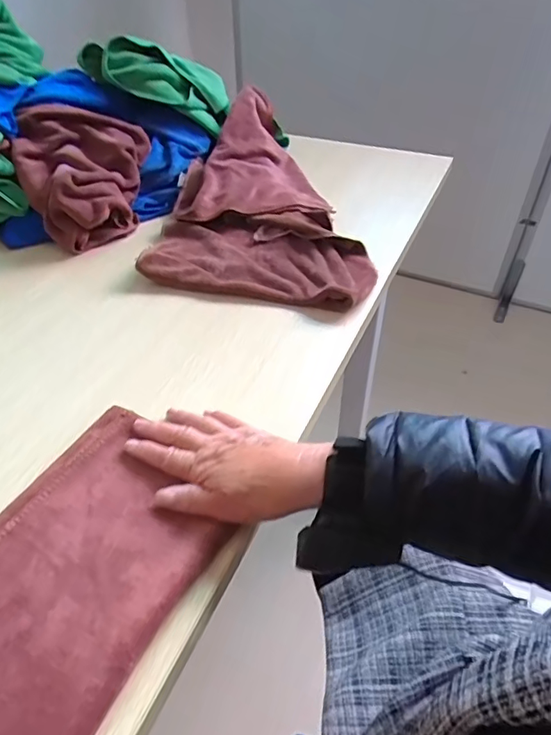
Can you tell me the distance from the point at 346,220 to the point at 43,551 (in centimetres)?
119.7

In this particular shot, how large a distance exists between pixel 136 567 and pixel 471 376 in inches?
65.89

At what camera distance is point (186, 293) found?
24.66 inches

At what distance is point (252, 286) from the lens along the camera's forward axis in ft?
2.030

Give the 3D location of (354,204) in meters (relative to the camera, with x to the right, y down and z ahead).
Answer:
(0.205, -0.423, 1.296)

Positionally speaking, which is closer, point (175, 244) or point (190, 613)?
point (190, 613)

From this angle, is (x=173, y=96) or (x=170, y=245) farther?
(x=173, y=96)

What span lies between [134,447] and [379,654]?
0.282 m

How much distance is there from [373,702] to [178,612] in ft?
0.654

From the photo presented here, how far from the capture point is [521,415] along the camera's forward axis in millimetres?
1959

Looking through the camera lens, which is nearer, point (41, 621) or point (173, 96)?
point (41, 621)

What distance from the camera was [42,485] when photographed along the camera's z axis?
40.0 cm

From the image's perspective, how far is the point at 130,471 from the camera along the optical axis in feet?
1.350

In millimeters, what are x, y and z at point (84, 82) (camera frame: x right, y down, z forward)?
(-322, -481, 844)

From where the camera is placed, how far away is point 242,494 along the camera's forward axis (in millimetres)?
354

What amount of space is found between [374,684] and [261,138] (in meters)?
0.827

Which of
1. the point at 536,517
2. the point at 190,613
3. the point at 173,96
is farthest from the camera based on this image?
the point at 173,96

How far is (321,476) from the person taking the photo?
1.124ft

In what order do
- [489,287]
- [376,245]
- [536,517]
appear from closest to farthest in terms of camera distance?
[536,517]
[376,245]
[489,287]

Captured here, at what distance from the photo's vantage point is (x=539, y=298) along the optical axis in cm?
224.6

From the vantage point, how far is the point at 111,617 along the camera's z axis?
0.321 metres

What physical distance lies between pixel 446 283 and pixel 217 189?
1782 millimetres

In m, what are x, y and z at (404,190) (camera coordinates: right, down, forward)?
(0.306, -0.419, 1.184)
